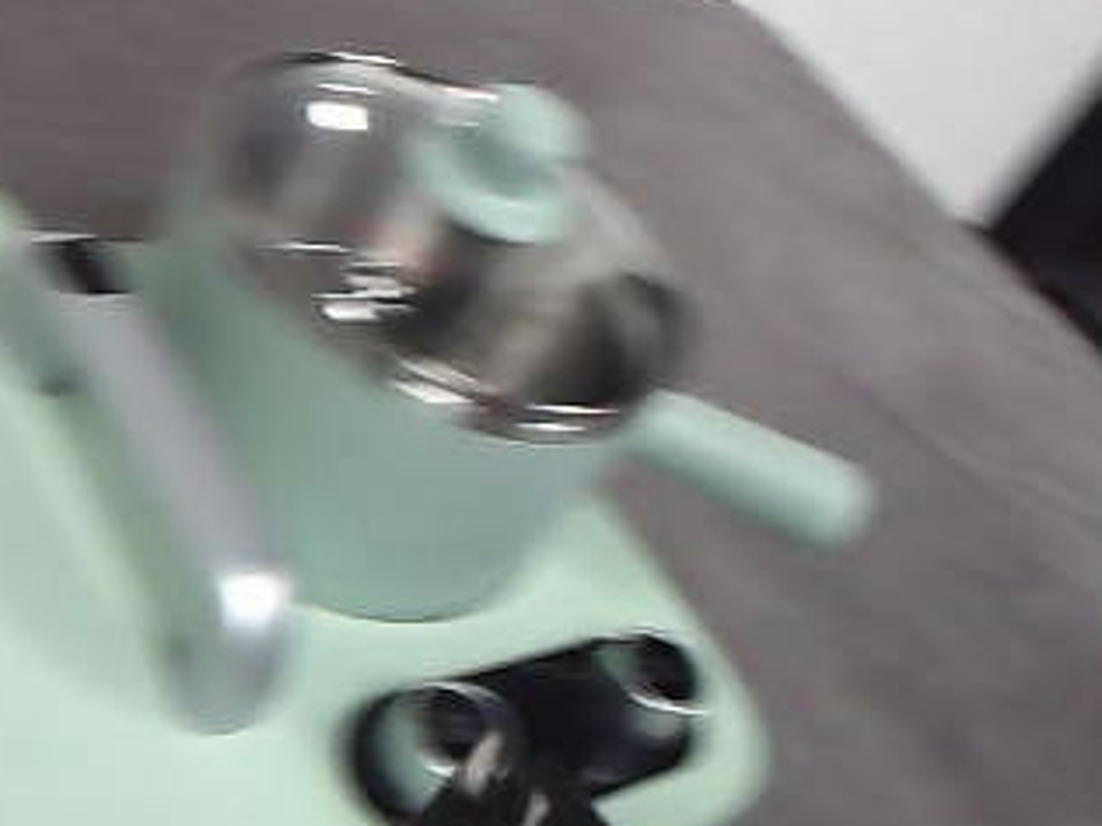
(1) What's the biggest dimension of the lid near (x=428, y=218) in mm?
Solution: 149
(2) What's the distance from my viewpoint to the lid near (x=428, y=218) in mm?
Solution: 445
